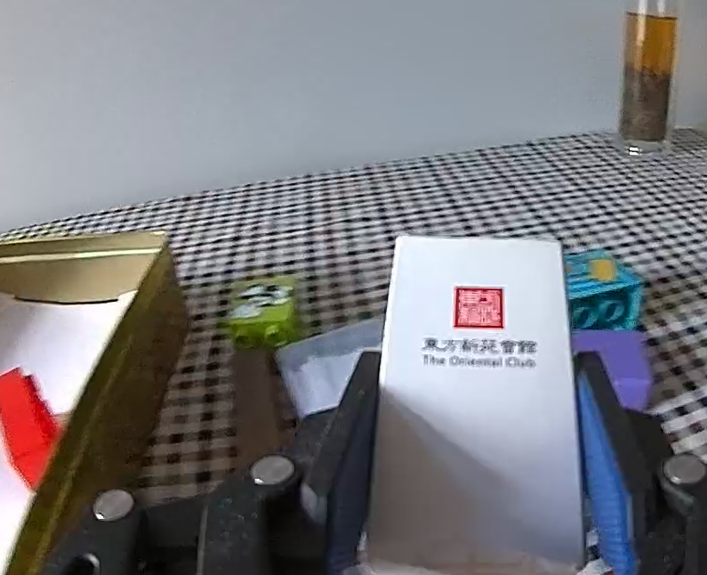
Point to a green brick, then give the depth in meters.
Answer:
[263, 305], 0.258 meters

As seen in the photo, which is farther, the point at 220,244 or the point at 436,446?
the point at 220,244

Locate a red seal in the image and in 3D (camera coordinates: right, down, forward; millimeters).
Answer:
[479,308], at (27, 5, 116)

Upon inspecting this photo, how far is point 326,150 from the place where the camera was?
1.610ft

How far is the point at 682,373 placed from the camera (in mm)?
220

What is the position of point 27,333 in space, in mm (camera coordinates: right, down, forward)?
(-206, 33, 295)

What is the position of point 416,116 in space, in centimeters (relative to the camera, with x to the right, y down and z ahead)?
(5.6, -15.8, 48.5)

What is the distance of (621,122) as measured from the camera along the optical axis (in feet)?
1.55

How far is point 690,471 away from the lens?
0.07 metres

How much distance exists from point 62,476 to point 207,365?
120 millimetres

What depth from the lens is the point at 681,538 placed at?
0.06 meters

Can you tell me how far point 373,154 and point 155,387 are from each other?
32.6cm

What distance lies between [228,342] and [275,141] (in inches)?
9.80

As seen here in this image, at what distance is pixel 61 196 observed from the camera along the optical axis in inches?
18.45

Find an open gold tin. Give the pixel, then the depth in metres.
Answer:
[139, 297], 0.237 metres

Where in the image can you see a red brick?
(23, 422)

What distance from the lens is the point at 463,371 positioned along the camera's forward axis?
0.356 feet

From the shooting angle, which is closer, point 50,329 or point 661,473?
point 661,473

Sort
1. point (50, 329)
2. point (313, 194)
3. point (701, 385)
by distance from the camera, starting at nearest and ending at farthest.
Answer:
point (701, 385), point (50, 329), point (313, 194)

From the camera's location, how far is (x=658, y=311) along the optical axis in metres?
0.26

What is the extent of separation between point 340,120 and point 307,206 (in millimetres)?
101
